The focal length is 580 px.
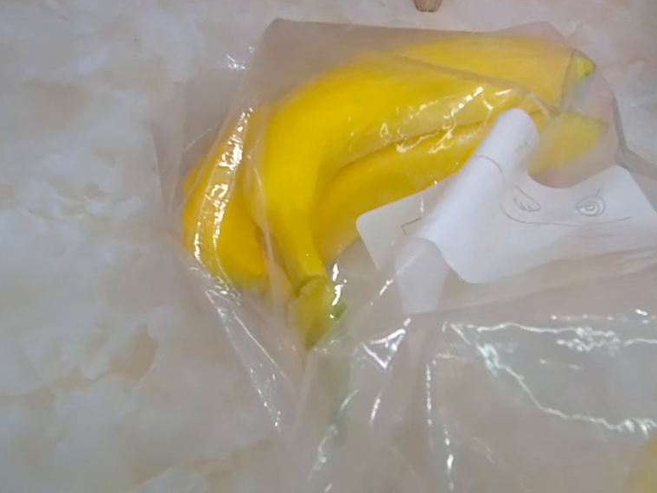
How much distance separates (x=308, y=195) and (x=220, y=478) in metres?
0.103

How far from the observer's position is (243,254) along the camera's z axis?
0.735 ft

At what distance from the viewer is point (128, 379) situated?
0.744 ft

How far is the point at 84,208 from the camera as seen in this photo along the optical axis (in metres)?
0.257

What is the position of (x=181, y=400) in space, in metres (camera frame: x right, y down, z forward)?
(-0.056, 0.055, 0.227)

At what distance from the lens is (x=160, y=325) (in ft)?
0.783

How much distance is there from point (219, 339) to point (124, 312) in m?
0.038

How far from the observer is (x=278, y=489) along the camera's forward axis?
218 mm

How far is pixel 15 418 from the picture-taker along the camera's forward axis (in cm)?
21.3

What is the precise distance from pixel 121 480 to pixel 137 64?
0.618 feet

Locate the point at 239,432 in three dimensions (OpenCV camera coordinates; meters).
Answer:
(-0.034, 0.067, 0.225)

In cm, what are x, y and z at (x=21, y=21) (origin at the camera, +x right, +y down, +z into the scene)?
(-15.1, -10.4, 29.9)

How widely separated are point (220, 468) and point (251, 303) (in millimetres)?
61

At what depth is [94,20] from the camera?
310mm

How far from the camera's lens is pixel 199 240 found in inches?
9.18

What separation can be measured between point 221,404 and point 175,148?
4.64 inches

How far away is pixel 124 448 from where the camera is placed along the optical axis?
0.215 metres
